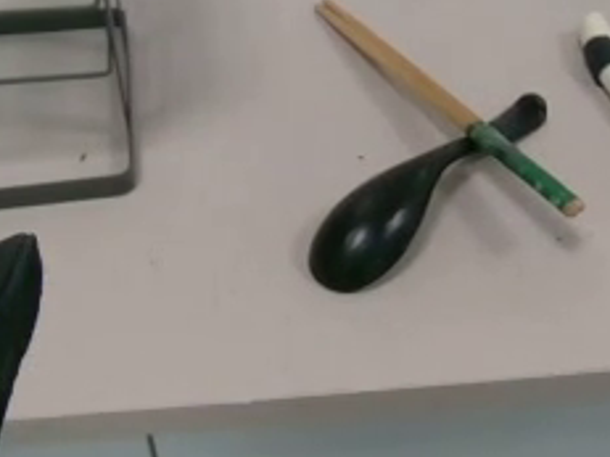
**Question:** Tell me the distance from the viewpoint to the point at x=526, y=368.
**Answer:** roughly 32.1 centimeters

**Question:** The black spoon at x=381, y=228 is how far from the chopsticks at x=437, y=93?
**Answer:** roughly 11.2 centimeters

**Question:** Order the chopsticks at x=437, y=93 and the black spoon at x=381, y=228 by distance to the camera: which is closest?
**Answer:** the black spoon

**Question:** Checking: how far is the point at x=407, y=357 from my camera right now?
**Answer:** roughly 32.5 centimeters

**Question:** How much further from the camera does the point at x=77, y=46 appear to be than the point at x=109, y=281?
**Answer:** roughly 14.1 centimeters

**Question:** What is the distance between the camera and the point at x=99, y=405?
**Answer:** roughly 30.8 centimeters

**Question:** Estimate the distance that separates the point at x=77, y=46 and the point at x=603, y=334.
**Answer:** roughly 32.8 centimeters

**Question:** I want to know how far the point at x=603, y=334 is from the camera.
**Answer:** roughly 33.5 centimeters

